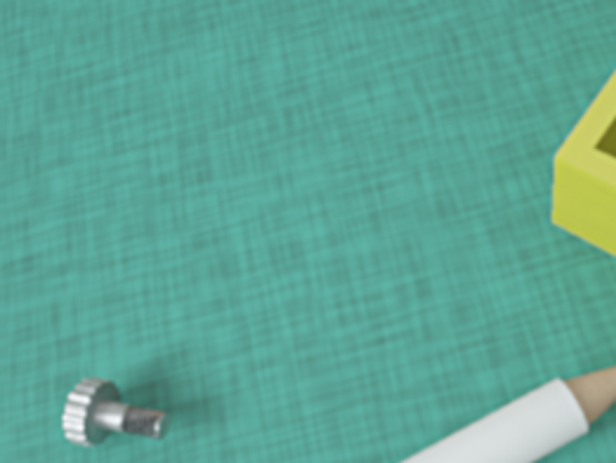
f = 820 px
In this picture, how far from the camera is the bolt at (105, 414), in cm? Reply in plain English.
In camera coordinates, the bolt at (105, 414) has a depth of 23.6 cm.
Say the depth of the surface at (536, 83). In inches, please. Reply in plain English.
Looking through the camera, the surface at (536, 83) is about 10.5 in away.
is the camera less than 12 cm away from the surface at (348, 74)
No
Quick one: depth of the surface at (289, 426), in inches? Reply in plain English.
The distance from the camera to the surface at (289, 426) is 9.2 in.
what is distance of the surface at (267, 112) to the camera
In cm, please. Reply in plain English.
From where the picture was taken, the surface at (267, 112) is about 28.9 cm away.
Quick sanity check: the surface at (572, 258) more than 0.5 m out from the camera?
No
